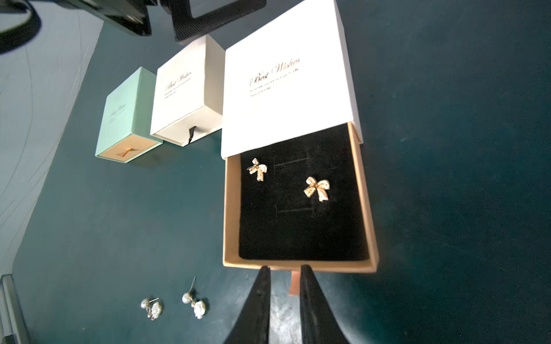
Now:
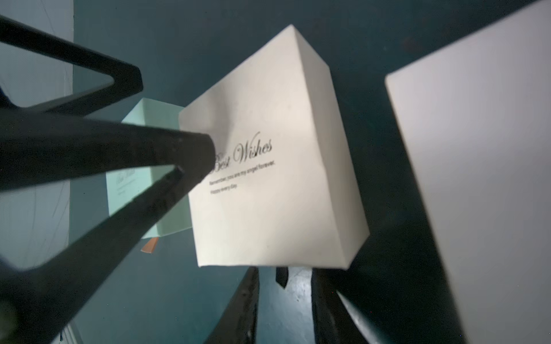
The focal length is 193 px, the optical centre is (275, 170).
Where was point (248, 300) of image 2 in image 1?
on the gripper
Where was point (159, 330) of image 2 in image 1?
[108, 234]
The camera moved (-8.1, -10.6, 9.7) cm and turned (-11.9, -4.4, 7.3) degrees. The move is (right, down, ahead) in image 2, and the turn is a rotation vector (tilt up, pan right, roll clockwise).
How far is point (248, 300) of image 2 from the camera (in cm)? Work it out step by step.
Match in image 1: it moves with the camera, so can't triangulate
Estimated depth ≈ 7.4 cm
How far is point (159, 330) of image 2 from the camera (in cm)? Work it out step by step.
Match in image 1: (108, 234)
Lens distortion: small, but non-square pixels can throw off triangulation
Estimated depth ≈ 20.4 cm
